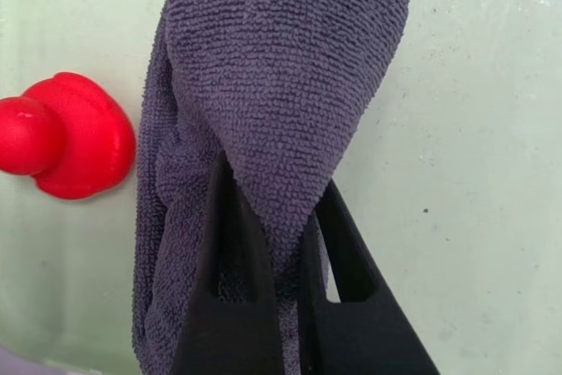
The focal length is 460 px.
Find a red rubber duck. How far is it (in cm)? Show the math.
Position in the image: (53, 132)
Endpoints: (32, 85), (82, 197)
Apparent span = √((82 - 32)² + (197 - 85)²) = 123 px
True span ≈ 4.4 cm
Depth = focal length × true span / apparent span = 460 × 4.4 / 123 = 16.5 cm
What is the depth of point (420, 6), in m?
0.152
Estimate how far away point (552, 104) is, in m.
0.149
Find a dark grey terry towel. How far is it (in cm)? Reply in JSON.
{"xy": [284, 16], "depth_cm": 9.3}
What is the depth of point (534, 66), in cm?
14.8
